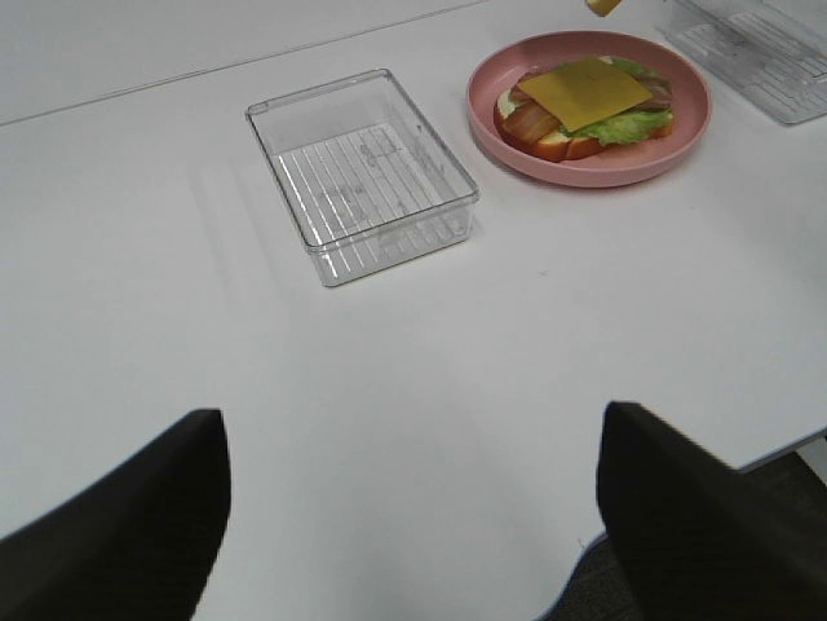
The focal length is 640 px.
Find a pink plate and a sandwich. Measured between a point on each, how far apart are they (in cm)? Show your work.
Pink plate: pixel (636, 162), depth ~ 53.5 cm
Sandwich: pixel (584, 106), depth ~ 54.2 cm
Gap in the image plane ~ 6.4 cm
Depth gap = 54.2 - 53.5 = 0.7 cm
Distance = sqrt(gap in the image plane**2 + depth gap**2) = sqrt(6.4**2 + 0.7**2) = 6.4 cm
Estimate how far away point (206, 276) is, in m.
0.485
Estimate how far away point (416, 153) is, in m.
0.557
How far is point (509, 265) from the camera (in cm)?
47.7
